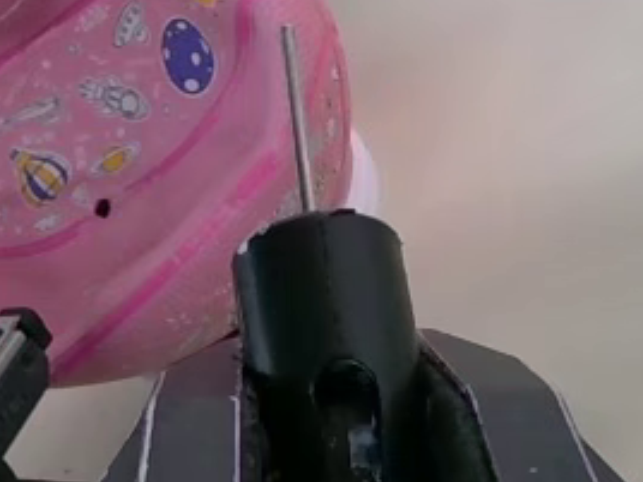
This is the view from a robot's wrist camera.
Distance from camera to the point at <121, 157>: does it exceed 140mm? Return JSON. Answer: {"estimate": true}
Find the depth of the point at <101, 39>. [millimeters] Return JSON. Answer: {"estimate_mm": 302}
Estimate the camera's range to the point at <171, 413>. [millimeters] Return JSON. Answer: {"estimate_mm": 78}
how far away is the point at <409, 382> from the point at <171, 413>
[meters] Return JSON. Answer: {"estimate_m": 0.022}
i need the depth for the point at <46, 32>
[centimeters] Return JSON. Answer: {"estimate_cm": 30.3}
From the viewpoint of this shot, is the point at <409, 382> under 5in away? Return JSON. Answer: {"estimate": true}
